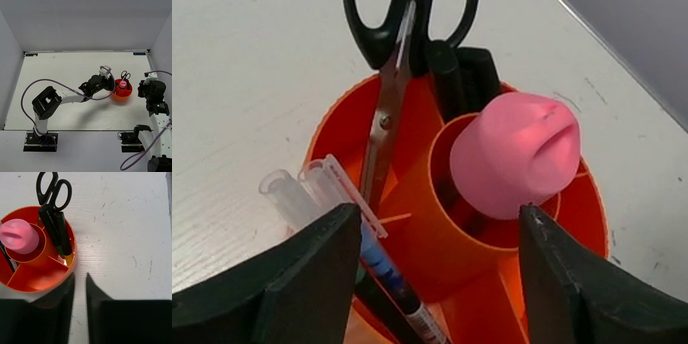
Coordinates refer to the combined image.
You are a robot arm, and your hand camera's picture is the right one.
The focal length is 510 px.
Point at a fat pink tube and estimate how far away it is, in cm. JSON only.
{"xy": [515, 153], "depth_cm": 17.1}
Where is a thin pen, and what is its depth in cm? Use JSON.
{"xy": [398, 298], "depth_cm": 21.3}
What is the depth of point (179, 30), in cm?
31.3
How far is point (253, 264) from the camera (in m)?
0.096
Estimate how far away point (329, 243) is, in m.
0.114
